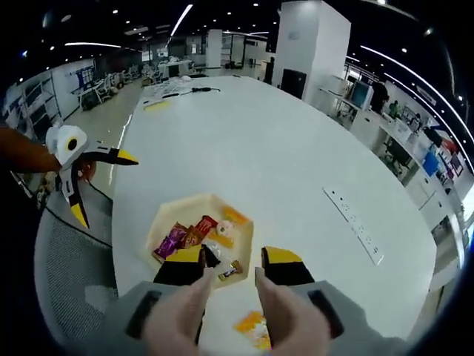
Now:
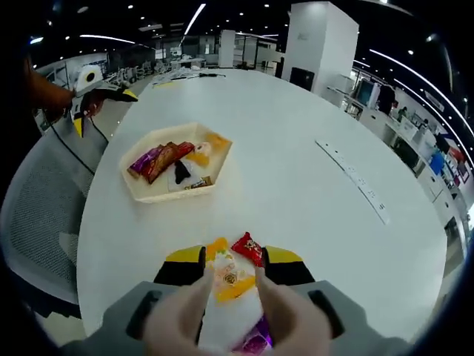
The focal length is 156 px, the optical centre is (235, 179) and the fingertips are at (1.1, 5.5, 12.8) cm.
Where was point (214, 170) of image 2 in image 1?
[241, 253]
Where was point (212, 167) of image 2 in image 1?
[238, 248]
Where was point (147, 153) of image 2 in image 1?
[168, 237]
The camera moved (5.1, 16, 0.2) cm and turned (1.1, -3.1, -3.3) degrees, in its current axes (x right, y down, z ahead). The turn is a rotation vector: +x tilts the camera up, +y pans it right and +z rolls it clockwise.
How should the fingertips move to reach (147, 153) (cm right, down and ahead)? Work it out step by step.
In image 1: (168, 237)
Lens distortion: too large to triangulate
Depth by eye: about 26.5 cm
Right of the camera: about -17.0 cm
Down from the camera: about -4.9 cm
Offset = (right, down, depth) - fingertips = (-17.0, -4.9, 26.5) - (1.1, 5.5, 12.8) = (-18.1, -10.4, 13.7) cm
Is that point where the fingertips would close? no
